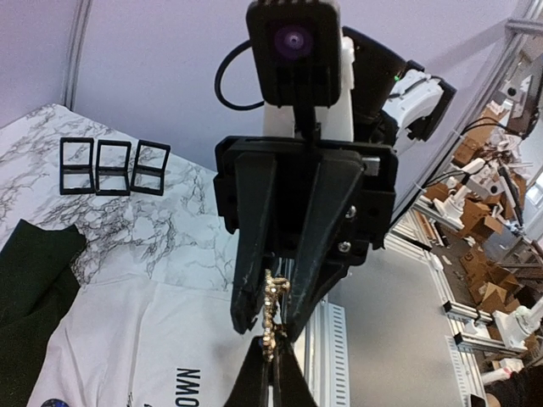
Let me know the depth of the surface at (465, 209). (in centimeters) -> It's 331.1 cm away.
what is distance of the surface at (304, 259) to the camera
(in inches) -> I'd say 4.1 in.
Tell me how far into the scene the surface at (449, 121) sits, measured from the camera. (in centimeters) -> 62.8 cm from the camera.
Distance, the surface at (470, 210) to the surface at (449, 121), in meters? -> That's roughly 3.535 m.
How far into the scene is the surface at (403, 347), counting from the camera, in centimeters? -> Roughly 51.6 cm.
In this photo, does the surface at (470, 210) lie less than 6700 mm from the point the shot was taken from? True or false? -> true
